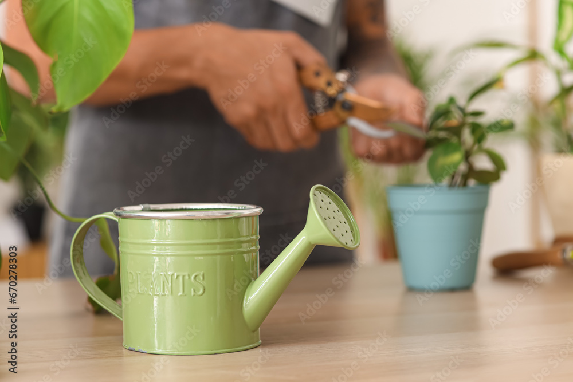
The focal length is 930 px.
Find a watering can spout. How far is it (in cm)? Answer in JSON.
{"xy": [298, 251], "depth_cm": 60.7}
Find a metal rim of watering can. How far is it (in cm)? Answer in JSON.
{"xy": [188, 211], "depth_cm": 65.6}
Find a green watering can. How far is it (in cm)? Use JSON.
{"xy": [203, 272], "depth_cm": 59.9}
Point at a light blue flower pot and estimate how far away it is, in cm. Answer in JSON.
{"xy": [438, 233], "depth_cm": 82.7}
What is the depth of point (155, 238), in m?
0.60
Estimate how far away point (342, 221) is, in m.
0.61
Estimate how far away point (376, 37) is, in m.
1.14
